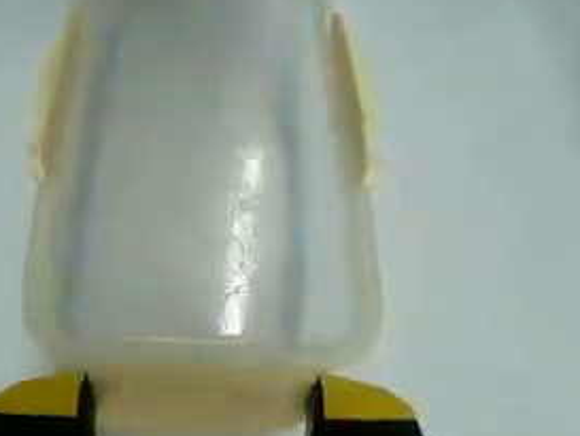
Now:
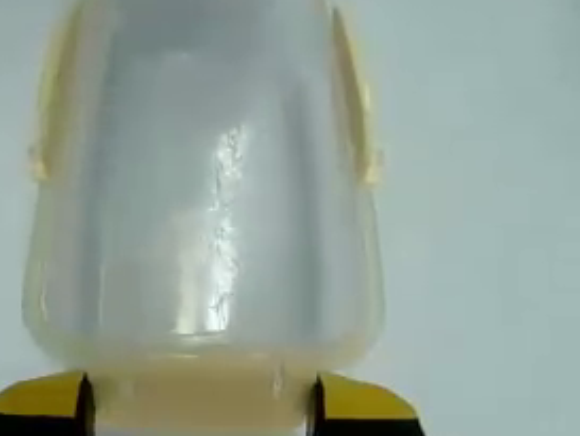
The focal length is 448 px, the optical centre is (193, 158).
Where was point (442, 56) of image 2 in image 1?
[504, 404]
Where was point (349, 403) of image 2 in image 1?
on the gripper
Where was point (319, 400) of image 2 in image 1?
on the gripper
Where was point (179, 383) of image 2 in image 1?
moved
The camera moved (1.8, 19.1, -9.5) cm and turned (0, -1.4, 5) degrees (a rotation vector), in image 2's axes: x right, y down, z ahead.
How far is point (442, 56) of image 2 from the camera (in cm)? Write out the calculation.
In image 1: (504, 404)
Lens distortion: too large to triangulate
Depth by eye ≈ 26.7 cm
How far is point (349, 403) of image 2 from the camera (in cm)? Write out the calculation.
In image 1: it moves with the camera, so can't triangulate
Depth by eye ≈ 8.6 cm
